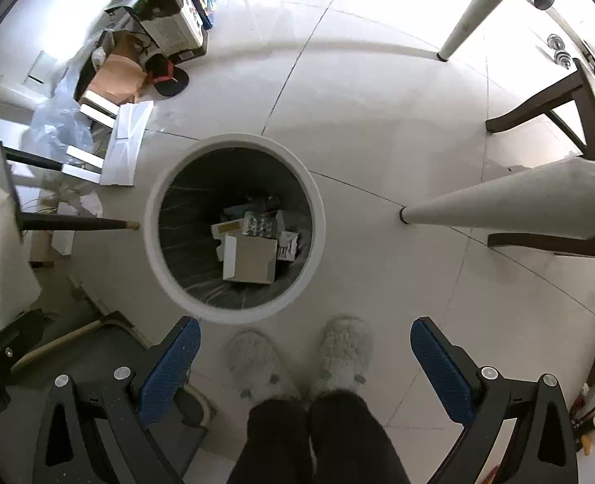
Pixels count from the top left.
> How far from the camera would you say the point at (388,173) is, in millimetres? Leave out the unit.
571
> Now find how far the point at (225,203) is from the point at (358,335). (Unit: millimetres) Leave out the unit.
412
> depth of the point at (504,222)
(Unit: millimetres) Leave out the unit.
223
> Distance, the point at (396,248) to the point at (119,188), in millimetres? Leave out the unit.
781
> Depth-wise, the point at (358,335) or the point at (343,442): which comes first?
point at (343,442)
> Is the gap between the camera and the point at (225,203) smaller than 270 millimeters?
No
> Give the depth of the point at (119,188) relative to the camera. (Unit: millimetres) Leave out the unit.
598
